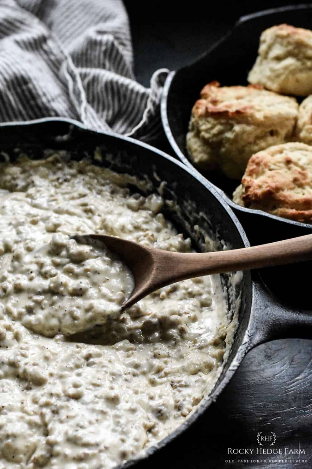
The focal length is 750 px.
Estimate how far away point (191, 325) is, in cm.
39.2
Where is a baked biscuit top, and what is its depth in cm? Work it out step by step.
Location: (243, 103)
Edges: (196, 101), (297, 107)
Size in pixels = √((297 − 196)² + (107 − 101)²) = 101 px
Real size ≈ 6.4 cm
Distance = focal length × real size / size in pixels = 750 × 6.4 / 101 = 47.5 cm
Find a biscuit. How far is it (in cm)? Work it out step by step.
Location: (237, 125)
Edges: (186, 146), (296, 102)
Size in pixels = √((296 − 186)² + (146 − 102)²) = 118 px
Real size ≈ 7.4 cm
Distance = focal length × real size / size in pixels = 750 × 7.4 / 118 = 47.0 cm
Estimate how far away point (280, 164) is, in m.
0.436
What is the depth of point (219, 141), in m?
0.463
